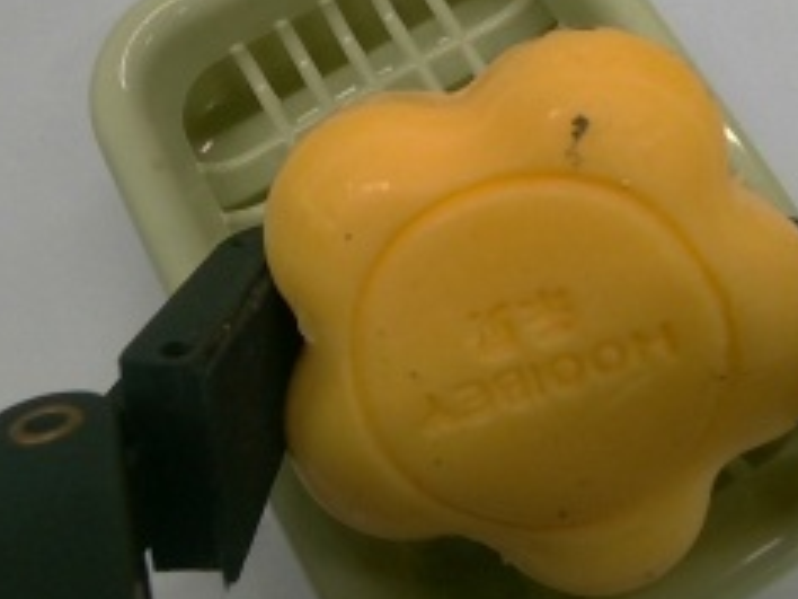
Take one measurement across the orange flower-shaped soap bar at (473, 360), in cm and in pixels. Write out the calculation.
True size ≈ 5.2 cm
Edge pixels: (305, 476), (735, 181)
Size in the image = √((735 − 305)² + (476 − 181)²) = 521 px
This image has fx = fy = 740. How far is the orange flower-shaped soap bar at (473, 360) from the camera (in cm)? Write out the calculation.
Depth = focal length × true size ÷ size in the image = 740 × 5.2 ÷ 521 = 7.4 cm
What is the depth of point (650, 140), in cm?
6.6
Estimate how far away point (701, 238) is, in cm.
6.8
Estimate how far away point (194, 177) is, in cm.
11.8
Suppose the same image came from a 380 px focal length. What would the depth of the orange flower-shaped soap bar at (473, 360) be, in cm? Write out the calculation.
Depth = focal length × true size ÷ size in the image = 380 × 5.2 ÷ 521 = 3.8 cm
